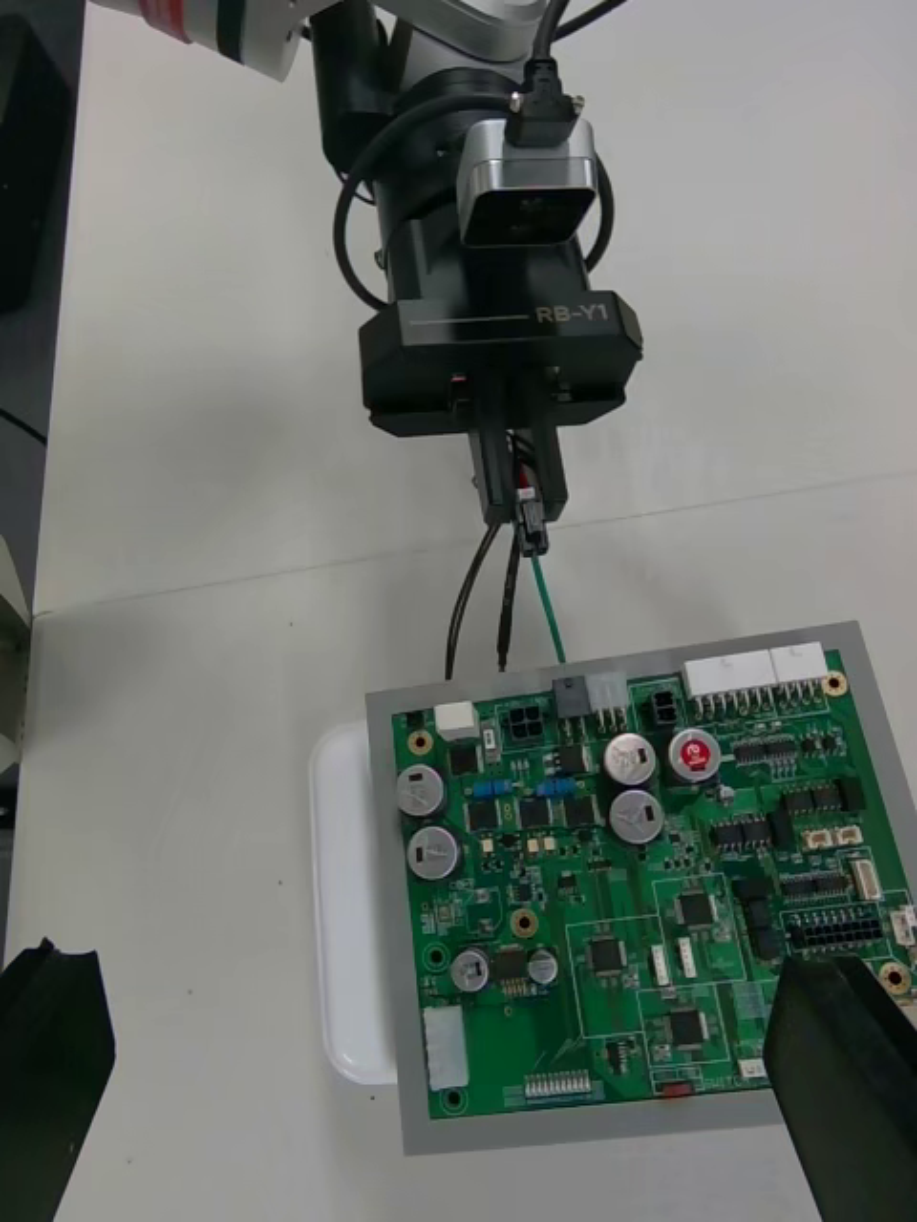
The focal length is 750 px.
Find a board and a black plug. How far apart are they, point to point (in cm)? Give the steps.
Board: pixel (545, 944), depth ~ 26.2 cm
Black plug: pixel (543, 111), depth ~ 22.2 cm
Difference across the image ~ 26.6 cm
Depth difference = 26.2 - 22.2 = 4.0 cm
Straight-line distance = sqrt(difference across the image**2 + depth difference**2) = sqrt(26.6**2 + 4.0**2) = 26.9 cm
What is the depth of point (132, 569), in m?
0.51
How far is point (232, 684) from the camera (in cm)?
46.7
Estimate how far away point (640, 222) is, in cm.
53.9
